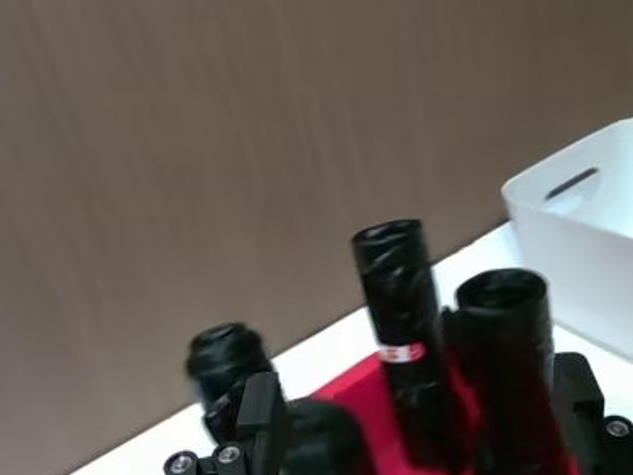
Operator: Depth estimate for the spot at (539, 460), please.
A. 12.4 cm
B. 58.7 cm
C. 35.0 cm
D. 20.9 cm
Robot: C
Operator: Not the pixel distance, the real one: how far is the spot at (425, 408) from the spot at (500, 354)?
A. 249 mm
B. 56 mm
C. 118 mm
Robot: C
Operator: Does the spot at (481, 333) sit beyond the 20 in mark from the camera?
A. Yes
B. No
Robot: B
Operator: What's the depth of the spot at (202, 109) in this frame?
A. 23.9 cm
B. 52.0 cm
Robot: B
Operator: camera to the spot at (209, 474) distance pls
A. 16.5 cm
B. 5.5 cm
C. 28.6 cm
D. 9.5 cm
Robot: A
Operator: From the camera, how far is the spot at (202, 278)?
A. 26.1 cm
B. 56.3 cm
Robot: B
